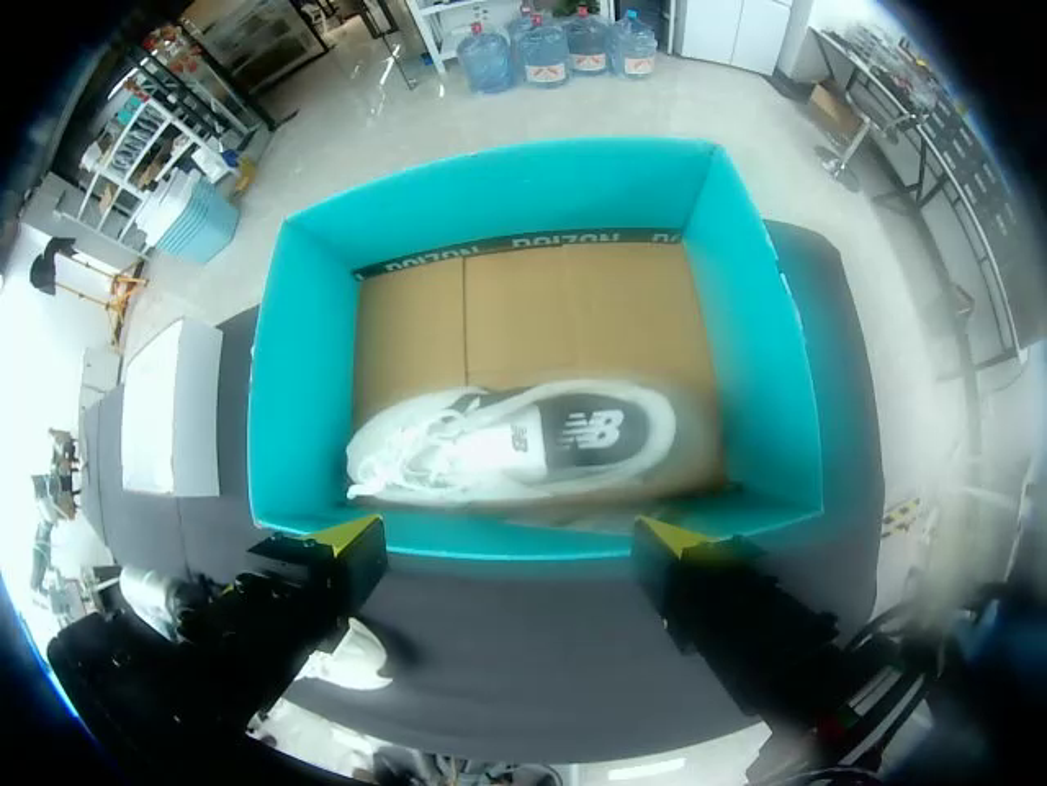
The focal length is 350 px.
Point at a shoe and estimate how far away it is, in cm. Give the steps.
Position in the image: (460, 446)
Edges: (509, 389), (517, 502)
Size in pixels = sqrt((517 - 509)^2 + (502 - 389)^2) = 113 px
Physical size: about 8.1 cm
Depth = focal length * physical size / size in pixels = 350 * 8.1 / 113 = 25.1 cm
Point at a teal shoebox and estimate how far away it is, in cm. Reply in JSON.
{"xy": [579, 187], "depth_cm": 25.9}
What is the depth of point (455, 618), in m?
0.317
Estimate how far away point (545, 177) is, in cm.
24.7
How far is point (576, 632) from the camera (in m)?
0.294
